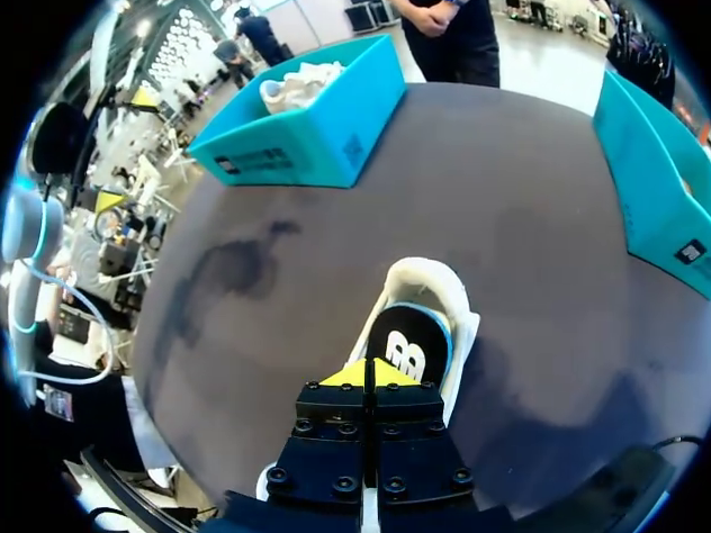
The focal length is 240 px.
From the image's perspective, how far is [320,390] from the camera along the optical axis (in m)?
0.08

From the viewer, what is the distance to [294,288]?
302mm

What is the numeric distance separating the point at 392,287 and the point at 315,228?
0.685ft

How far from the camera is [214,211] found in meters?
0.47

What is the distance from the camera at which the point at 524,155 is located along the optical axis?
0.25 meters

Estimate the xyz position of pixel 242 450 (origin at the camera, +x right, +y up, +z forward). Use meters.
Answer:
(-0.173, -0.266, 0.240)

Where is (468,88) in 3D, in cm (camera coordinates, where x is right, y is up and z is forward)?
(22.2, 36.9, 34.1)

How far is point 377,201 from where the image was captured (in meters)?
0.30

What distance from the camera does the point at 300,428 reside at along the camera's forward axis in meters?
0.06

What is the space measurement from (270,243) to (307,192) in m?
0.10

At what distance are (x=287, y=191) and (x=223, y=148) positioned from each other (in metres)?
0.15

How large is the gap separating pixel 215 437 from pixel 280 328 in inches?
9.61

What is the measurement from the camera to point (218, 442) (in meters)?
0.26

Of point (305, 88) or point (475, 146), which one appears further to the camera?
point (305, 88)

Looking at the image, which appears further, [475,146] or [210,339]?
[210,339]

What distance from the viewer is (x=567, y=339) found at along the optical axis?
16.2 centimetres

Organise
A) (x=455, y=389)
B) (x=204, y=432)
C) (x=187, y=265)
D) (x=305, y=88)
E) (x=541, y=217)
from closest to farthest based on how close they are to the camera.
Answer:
(x=455, y=389)
(x=541, y=217)
(x=204, y=432)
(x=305, y=88)
(x=187, y=265)

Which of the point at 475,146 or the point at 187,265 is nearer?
the point at 475,146

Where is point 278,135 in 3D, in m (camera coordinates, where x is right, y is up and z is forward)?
(-0.101, 0.168, 0.261)

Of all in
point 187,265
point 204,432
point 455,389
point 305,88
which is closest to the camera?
point 455,389

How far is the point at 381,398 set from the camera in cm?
7.3

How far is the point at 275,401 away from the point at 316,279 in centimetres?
16.9

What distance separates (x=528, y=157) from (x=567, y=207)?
0.309ft
